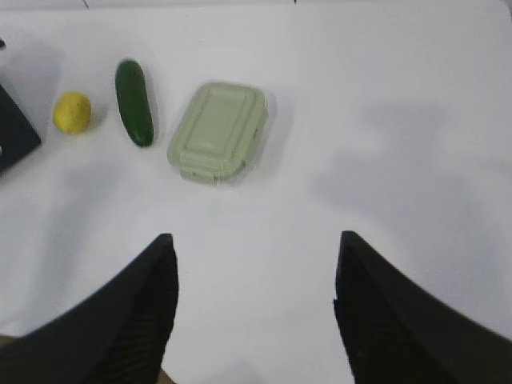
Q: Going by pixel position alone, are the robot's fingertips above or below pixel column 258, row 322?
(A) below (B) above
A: B
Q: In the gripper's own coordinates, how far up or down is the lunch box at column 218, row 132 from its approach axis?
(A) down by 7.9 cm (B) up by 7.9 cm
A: A
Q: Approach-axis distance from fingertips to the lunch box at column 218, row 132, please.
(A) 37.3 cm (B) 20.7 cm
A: A
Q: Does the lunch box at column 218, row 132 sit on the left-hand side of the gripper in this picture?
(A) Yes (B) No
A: A
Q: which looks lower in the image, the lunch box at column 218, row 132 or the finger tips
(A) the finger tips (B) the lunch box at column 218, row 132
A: A
